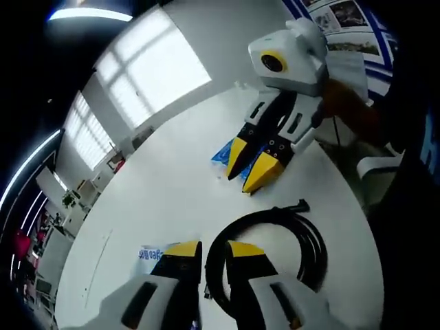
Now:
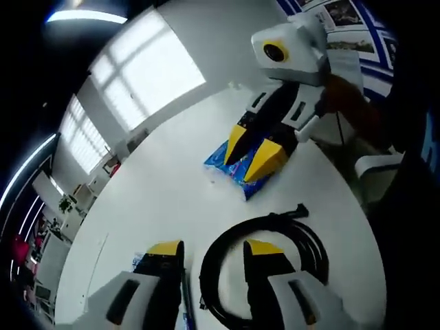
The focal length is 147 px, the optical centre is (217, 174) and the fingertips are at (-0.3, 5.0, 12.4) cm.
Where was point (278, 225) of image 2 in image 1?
[280, 219]
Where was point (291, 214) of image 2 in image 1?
[292, 208]
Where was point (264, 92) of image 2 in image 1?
[262, 101]
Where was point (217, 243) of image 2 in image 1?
[222, 235]
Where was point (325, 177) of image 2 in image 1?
[326, 175]
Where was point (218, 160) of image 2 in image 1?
[225, 157]
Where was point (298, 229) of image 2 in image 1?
[299, 222]
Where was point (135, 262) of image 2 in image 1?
[141, 254]
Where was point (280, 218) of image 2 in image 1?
[282, 212]
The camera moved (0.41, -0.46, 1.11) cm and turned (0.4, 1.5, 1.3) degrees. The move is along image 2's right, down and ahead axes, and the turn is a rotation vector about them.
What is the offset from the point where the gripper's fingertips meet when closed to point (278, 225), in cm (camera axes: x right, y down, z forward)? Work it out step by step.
Same point in image 1: (280, 219)
Lens distortion: small
Without the rotation = (280, 219) rotated by (-0.4, -1.5, -1.3) degrees = (277, 218)
Disparity in y = 218 - 225 = -7 px, too small to triangulate
Estimated depth ≈ 14.5 cm
Right of the camera ≈ 6.7 cm
Down from the camera ≈ 5.7 cm
Offset = (right, down, depth) - fingertips = (6.7, 5.7, 14.5) - (-0.3, 5.0, 12.4) = (7.0, 0.7, 2.1) cm
Between the fingers? no
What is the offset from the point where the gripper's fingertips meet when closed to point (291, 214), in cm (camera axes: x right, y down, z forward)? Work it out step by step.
Same point in image 1: (292, 208)
Lens distortion: too large to triangulate
Estimated depth ≈ 15.0 cm
Right of the camera ≈ 8.5 cm
Down from the camera ≈ 4.6 cm
Offset = (right, down, depth) - fingertips = (8.5, 4.6, 15.0) - (-0.3, 5.0, 12.4) = (8.8, -0.4, 2.6) cm
Between the fingers? no
